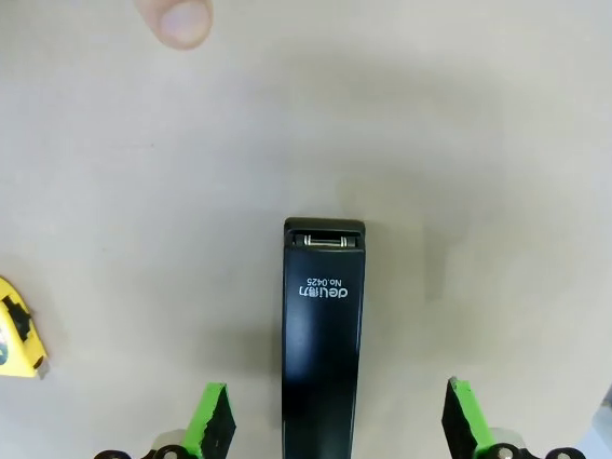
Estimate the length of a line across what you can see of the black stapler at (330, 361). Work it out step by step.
Physical size ≈ 2.7 cm
Opposite edges: (282, 361), (358, 362)
Size in pixels = √((358 − 282)² + (362 − 361)²) = 76 px
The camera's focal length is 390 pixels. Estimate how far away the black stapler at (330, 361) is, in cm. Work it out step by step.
Depth = focal length × physical size / size in pixels = 390 × 2.7 / 76 = 13.9 cm
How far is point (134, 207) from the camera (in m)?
0.15
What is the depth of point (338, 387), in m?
0.14
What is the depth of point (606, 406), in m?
1.40
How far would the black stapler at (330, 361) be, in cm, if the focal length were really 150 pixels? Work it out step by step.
Depth = focal length × physical size / size in pixels = 150 × 2.7 / 76 = 5.3 cm
